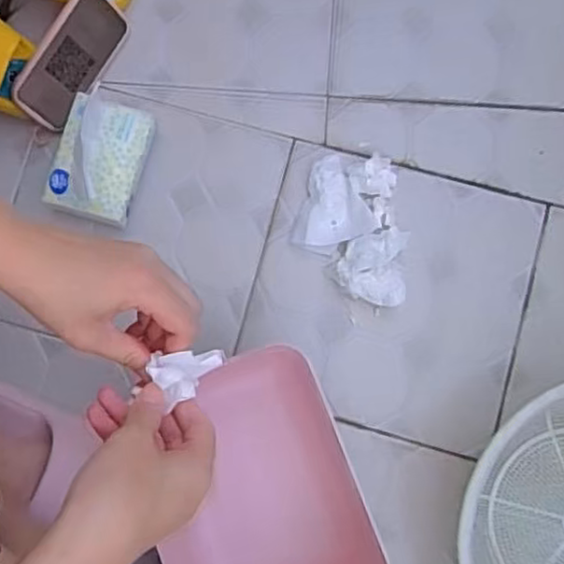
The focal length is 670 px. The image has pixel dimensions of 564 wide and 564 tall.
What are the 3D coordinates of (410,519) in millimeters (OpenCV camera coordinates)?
(138, 256, 744)

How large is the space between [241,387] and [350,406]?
124 mm

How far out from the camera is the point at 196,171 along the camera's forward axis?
30.93 inches

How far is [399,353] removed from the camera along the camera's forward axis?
0.771 metres

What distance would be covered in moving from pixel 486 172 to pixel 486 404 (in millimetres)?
268

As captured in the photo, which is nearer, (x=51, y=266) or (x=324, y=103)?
(x=51, y=266)

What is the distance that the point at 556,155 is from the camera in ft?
2.639

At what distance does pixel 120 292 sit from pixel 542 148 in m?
0.600

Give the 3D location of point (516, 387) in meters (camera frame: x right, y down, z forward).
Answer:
(0.263, 0.117, 0.776)

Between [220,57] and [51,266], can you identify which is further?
[220,57]

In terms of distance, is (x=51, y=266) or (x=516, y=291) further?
(x=516, y=291)

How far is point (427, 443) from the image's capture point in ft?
2.502

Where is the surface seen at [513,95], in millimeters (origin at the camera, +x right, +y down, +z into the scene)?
(276, -224, 816)

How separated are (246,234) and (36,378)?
293 mm

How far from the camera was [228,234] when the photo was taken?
779mm

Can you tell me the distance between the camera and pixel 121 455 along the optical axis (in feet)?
1.117

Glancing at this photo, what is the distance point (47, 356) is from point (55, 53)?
0.345 meters

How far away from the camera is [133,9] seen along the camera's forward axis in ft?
2.583

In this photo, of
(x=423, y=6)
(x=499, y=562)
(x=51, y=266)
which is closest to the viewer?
(x=51, y=266)

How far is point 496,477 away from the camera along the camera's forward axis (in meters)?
0.752

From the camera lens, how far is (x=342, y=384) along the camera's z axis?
761 mm

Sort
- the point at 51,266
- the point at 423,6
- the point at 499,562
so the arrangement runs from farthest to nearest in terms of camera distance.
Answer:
the point at 423,6 > the point at 499,562 > the point at 51,266

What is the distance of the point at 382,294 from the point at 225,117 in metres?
0.278
